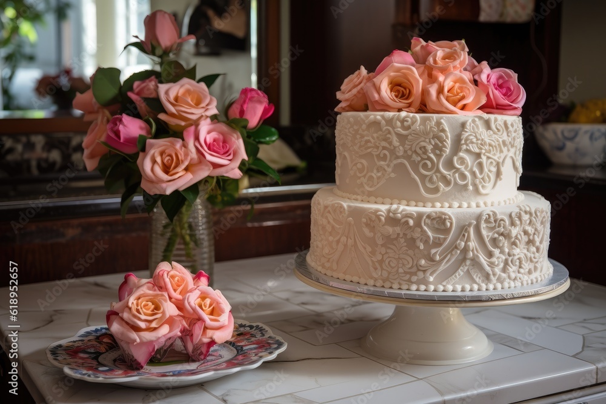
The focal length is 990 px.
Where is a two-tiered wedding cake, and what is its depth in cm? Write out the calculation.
Position in the image: (430, 180)
Opposite edges: (421, 40), (436, 291)
Apparent size = sqrt((436 - 421)^2 + (291 - 40)^2) = 251 px
True size: about 28.7 cm
Depth = focal length * true size / apparent size = 990 * 28.7 / 251 = 113.2 cm
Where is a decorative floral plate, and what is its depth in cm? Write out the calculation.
Position in the image: (173, 367)
Opposite edges: (51, 362), (284, 347)
Apparent size = sqrt((284 - 51)^2 + (362 - 347)^2) = 233 px
True size: about 25.6 cm
Depth = focal length * true size / apparent size = 990 * 25.6 / 233 = 108.8 cm
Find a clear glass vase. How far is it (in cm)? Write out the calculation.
Position in the image: (183, 237)
Opposite edges: (149, 258), (212, 221)
Apparent size = sqrt((212 - 149)^2 + (258 - 221)^2) = 73 px
True size: about 9.7 cm
Depth = focal length * true size / apparent size = 990 * 9.7 / 73 = 131.5 cm
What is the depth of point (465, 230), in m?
1.098
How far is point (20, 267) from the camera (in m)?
1.477
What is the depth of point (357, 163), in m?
1.171
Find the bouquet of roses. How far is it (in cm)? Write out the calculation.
Position in the image: (171, 131)
Opposite edges: (93, 74), (279, 182)
Apparent size = sqrt((279 - 93)^2 + (182 - 74)^2) = 215 px
True size: about 26.7 cm
Depth = focal length * true size / apparent size = 990 * 26.7 / 215 = 122.9 cm
